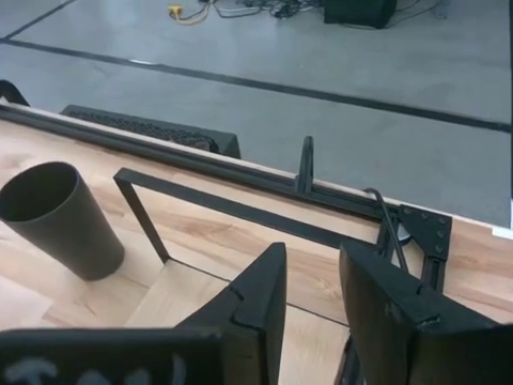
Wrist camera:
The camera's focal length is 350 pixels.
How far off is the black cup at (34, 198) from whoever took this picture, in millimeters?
Around 360 mm.
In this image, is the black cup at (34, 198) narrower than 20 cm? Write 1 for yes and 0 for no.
1
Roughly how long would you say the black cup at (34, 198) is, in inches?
About 5.5 in, I think.
